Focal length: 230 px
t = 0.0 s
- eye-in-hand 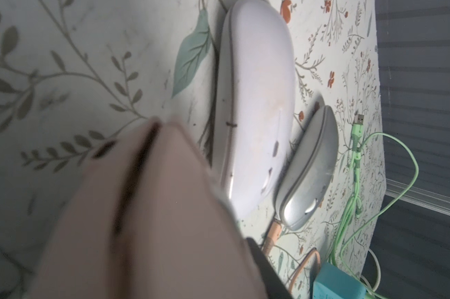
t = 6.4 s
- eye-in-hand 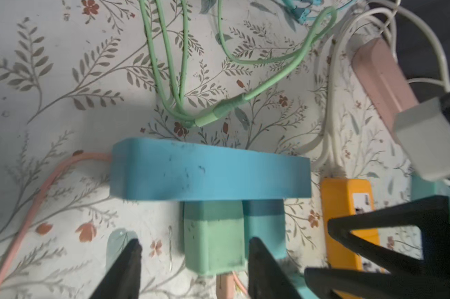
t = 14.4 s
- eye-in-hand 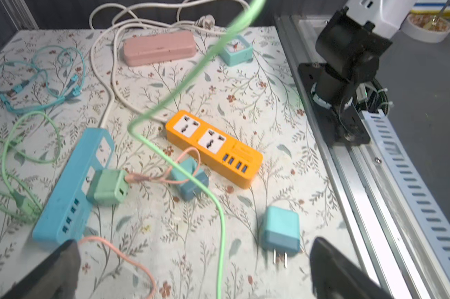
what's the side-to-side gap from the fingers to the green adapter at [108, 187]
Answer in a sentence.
The horizontal offset in the image from the tool tip to the green adapter at [108, 187] is 11.1cm left.
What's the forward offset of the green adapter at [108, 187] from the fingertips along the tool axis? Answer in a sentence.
Projected onto the approach axis, the distance from the fingertips to the green adapter at [108, 187] comes to 17.2cm.
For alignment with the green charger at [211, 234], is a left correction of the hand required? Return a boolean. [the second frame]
False
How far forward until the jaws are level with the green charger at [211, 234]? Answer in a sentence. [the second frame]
Measured along the approach axis, the fingertips are short of the green charger at [211, 234] by 4.5cm.
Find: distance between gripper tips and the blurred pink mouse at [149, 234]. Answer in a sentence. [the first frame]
The separation between the fingertips and the blurred pink mouse at [149, 234] measures 3.8cm.
